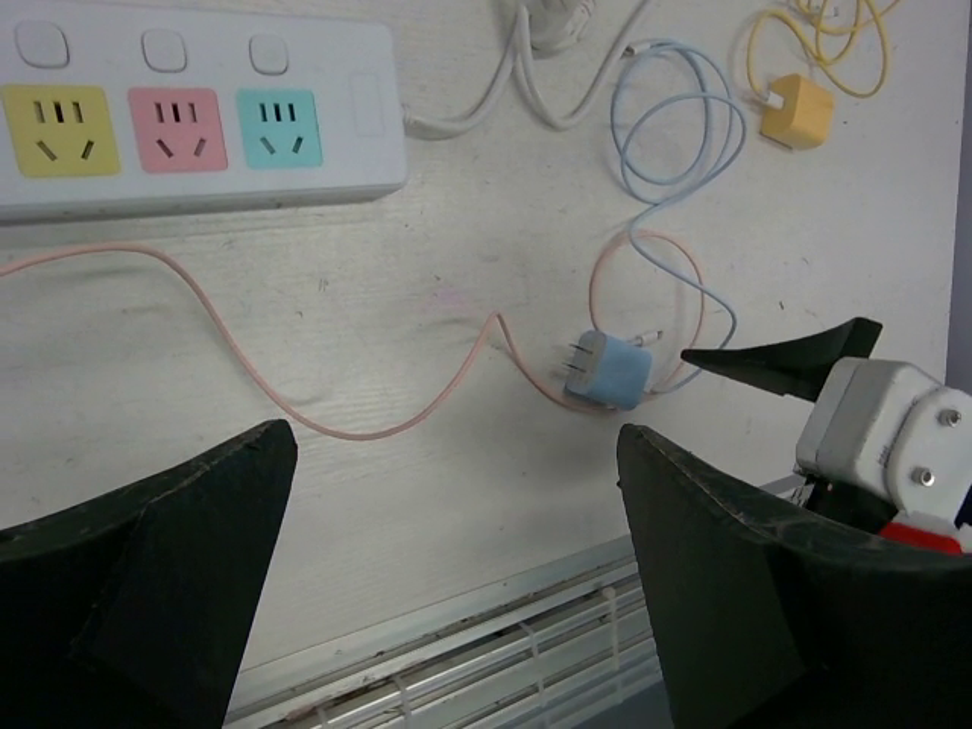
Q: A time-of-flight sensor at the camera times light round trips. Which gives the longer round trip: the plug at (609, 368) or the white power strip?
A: The plug.
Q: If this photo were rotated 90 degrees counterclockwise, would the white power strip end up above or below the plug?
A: Below.
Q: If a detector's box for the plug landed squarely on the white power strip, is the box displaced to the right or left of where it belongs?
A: Left.
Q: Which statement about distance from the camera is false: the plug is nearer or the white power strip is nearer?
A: The plug is nearer.
